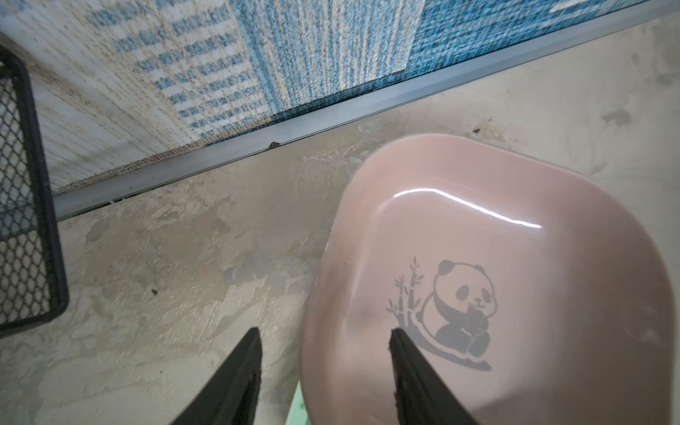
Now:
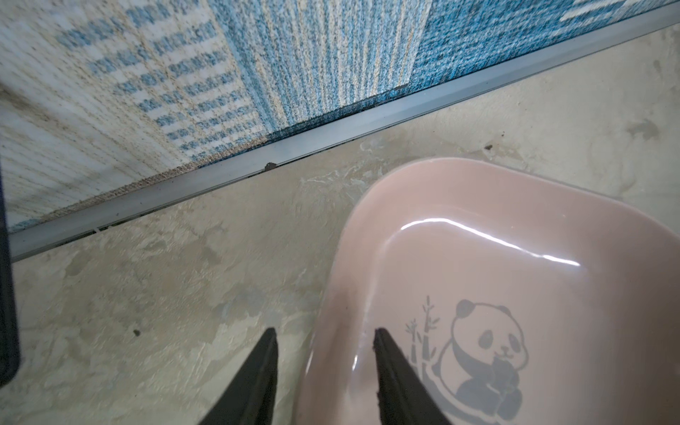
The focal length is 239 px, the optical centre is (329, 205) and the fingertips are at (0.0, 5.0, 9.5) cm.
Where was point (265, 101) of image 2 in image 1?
[270, 82]
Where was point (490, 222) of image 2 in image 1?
[472, 192]
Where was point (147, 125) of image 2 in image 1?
[162, 103]
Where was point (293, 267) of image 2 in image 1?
[296, 236]
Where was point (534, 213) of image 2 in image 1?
[509, 187]
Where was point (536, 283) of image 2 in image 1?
[508, 246]
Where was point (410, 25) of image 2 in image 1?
[408, 13]
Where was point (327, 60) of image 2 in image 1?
[329, 44]
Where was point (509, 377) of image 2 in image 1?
[480, 323]
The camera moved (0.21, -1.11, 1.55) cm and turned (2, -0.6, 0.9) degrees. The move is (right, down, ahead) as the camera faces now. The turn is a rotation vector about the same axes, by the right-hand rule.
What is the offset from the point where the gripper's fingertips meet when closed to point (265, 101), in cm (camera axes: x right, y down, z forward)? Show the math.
Match in image 1: (270, 82)
Lens distortion: small
Corrected for the turn = (270, 82) rotated by (-2, 0.6, -0.9) degrees = (272, 94)
Disparity in x = 272 - 265 = 7 px, too small to triangulate
Depth ≈ 17.8 cm
Right of the camera ≈ -4.8 cm
Down from the camera ≈ -7.3 cm
From the fingertips = (right, down, depth) - fingertips = (-4.8, -7.3, 17.8) - (0.0, 5.0, 9.5) = (-4.8, -12.3, 8.3) cm
Is that point where the fingertips would close? no
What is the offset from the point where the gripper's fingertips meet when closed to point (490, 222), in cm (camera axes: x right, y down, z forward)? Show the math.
Match in image 1: (472, 192)
Lens distortion: small, but non-square pixels can throw off triangulation
Depth ≈ 12.9 cm
Right of the camera ≈ 8.8 cm
Down from the camera ≈ 0.8 cm
From the fingertips = (right, down, depth) - fingertips = (8.8, 0.8, 12.9) - (0.0, 5.0, 9.5) = (8.8, -4.2, 3.4) cm
Is that point where the fingertips would close? no
